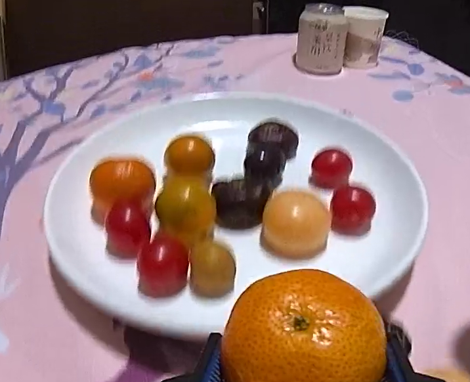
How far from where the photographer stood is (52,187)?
257mm

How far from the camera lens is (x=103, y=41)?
1219 millimetres

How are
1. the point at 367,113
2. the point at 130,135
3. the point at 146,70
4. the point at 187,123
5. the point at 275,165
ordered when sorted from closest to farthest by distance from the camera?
the point at 275,165 → the point at 130,135 → the point at 187,123 → the point at 367,113 → the point at 146,70

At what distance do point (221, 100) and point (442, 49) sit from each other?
1434 mm

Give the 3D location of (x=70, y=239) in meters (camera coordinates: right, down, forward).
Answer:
(-0.103, 0.027, 0.236)

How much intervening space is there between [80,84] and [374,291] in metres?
0.477

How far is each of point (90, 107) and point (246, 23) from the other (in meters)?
1.000

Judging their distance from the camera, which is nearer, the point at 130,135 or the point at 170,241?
the point at 170,241

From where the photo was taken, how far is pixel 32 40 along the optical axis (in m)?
1.135

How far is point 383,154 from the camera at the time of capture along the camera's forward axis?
0.301 meters

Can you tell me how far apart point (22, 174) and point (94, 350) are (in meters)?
0.213

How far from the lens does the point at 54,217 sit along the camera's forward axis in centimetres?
23.9

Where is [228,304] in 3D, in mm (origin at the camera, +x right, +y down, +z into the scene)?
(-4, 62, 214)

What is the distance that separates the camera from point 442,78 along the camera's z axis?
526 millimetres

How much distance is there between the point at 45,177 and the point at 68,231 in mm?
116

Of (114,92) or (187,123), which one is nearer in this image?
(187,123)

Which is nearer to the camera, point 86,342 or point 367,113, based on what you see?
point 86,342

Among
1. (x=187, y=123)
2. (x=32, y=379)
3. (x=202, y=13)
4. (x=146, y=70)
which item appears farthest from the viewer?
(x=202, y=13)

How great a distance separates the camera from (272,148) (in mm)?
299

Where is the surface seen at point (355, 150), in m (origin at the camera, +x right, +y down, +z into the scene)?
(0.098, -0.035, 0.322)

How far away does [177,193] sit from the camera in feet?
0.783

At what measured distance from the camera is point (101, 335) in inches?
8.11

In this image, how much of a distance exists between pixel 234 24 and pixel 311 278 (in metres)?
1.338
